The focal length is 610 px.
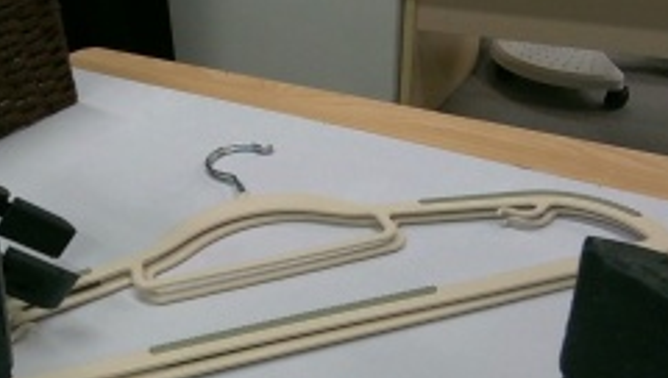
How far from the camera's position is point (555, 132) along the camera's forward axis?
176.2cm

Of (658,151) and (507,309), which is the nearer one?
(507,309)

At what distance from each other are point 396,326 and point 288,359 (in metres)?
0.06

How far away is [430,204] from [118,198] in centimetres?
21.0

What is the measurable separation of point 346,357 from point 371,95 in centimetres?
144.1

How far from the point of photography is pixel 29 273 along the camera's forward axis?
278mm

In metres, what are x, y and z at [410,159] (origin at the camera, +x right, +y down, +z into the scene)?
(0.052, -0.020, 0.448)

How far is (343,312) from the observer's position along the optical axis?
314mm

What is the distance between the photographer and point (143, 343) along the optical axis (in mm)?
295

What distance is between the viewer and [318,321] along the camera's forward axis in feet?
1.02

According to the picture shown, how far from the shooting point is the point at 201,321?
12.20 inches

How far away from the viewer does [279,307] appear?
31.9 centimetres

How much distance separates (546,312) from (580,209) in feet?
0.31

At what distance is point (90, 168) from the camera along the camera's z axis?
445mm

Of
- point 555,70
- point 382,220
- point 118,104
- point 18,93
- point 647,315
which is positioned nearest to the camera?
point 647,315

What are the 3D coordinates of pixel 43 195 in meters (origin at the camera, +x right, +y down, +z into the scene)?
(-0.211, 0.004, 0.412)

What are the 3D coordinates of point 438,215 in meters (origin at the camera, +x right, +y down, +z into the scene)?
(0.062, 0.017, 0.385)

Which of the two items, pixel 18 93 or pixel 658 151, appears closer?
pixel 18 93

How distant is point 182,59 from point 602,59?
1243mm

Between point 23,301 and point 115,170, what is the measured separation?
174 millimetres

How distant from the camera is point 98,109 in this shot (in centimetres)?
53.3

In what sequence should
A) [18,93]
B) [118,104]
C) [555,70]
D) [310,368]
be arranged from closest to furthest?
[310,368] → [18,93] → [118,104] → [555,70]

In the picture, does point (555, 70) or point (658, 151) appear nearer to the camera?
point (658, 151)
